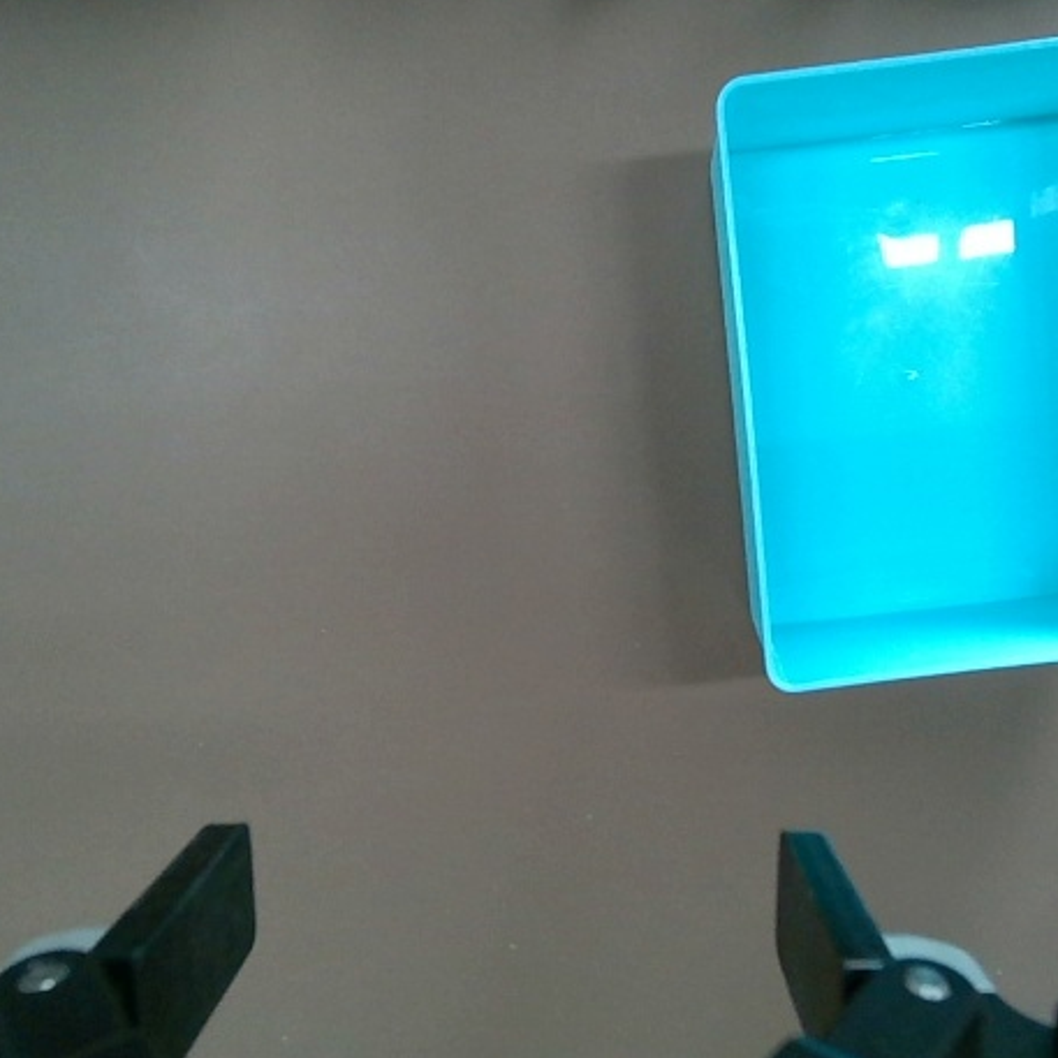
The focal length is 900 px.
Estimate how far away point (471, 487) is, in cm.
57.6
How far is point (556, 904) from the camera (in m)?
0.616
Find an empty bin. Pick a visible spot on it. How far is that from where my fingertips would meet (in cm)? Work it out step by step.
Where the fingertips would meet: pixel (523, 850), depth ≈ 16.4 cm
Empty bin: pixel (964, 362), depth ≈ 55.8 cm
Ahead = object depth - fingertip depth = 55.8 - 16.4 = 39.4 cm
Right of the fingertips ≈ 25.0 cm
Down from the fingertips ≈ -16.1 cm
Total distance = sqrt(ahead^2 + right^2 + down^2) = sqrt(39.4^2 + 25.0^2 + (-16.1)^2) = 49.4 cm
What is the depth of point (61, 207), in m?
0.555
